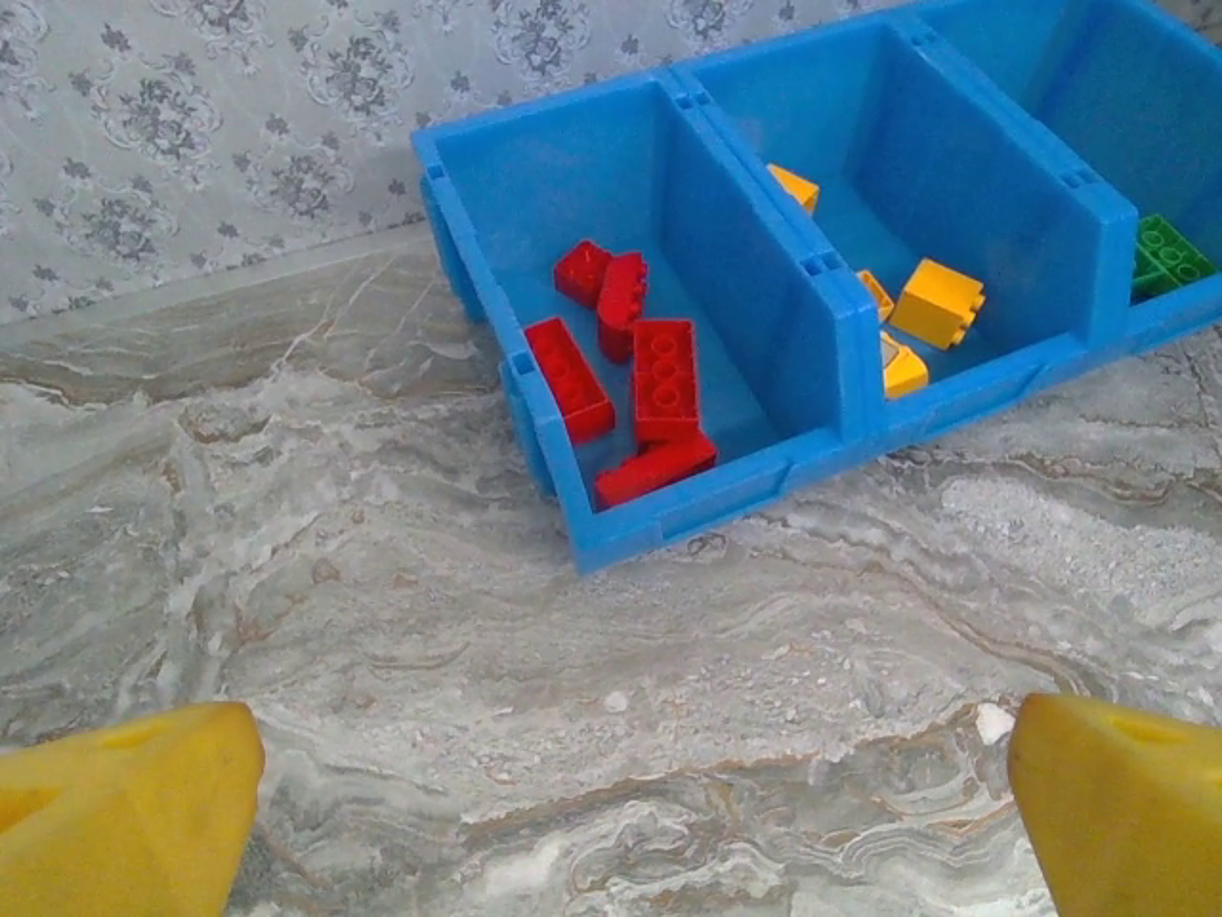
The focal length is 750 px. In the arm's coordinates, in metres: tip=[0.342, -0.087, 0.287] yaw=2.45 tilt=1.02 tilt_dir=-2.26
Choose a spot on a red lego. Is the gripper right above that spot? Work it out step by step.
Red lego: pixel (587, 409)
Going straight down, the gripper lands at: (636, 884)
Gap right in the image ~ -0.024 m
Gap up in the image ~ 0.210 m
Image right, in the arm's axes = (cos(yaw), sin(yaw)) = (cos(2.45), sin(2.45)) = (-0.770, 0.638)
Image up, in the arm's axes = (-sin(yaw), cos(yaw)) = (-0.638, -0.770)
Move = gap right * image right + gap up * image up = -0.024 * (-0.770, 0.638) + 0.210 * (-0.638, -0.770) = (-0.115, -0.177) m
Goal = tip + move = (0.342, -0.087) + (-0.115, -0.177) = (0.227, -0.264) m
Distance to move = sqrt((-0.115)**2 + (-0.177)**2) = 0.211 m
Lined up (within 0.02 m)? 0.211 >= 0.02, so no
